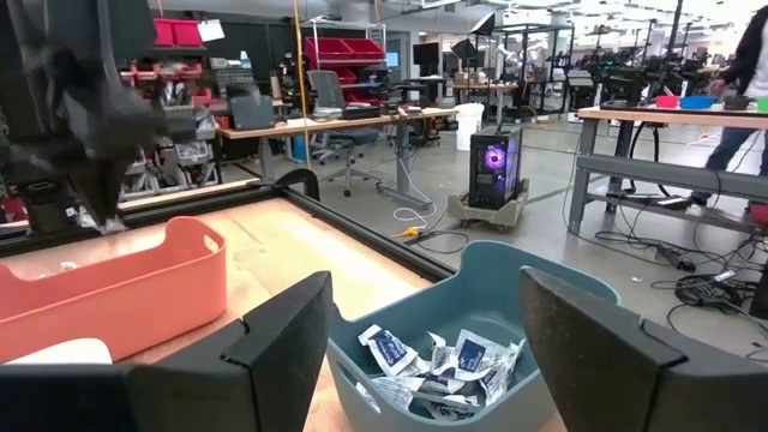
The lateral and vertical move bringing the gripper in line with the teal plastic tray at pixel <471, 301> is 7.5cm to the right and 15.7cm down.
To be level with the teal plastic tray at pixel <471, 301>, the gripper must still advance 23.6cm.
